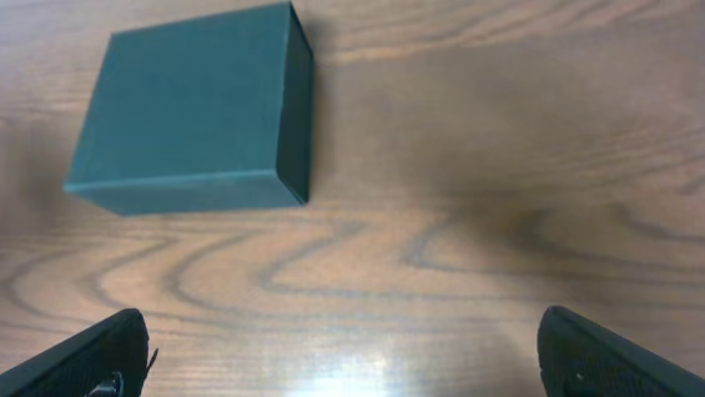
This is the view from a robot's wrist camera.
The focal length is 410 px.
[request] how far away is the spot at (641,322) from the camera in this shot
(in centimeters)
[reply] Around 31.1 centimeters.
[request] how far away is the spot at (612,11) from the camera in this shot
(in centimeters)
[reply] Around 40.1 centimeters.
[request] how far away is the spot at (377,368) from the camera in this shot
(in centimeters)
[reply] Around 33.5 centimeters.
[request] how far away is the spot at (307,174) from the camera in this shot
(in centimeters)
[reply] Around 40.0 centimeters.
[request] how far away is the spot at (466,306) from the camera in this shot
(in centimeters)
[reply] Around 33.8 centimeters.
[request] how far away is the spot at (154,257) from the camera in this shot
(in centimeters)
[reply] Around 40.9 centimeters.
